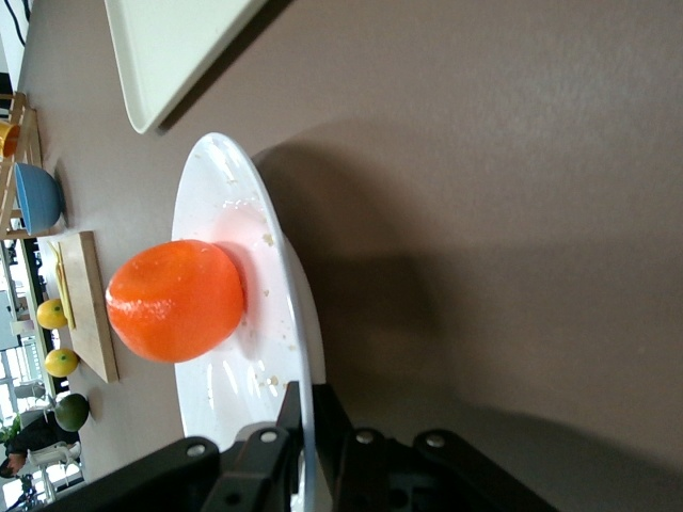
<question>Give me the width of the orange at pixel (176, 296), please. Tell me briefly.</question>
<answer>Around 7.1 cm across.</answer>
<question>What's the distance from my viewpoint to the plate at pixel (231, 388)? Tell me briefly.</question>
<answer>Somewhere near 26.2 cm.</answer>
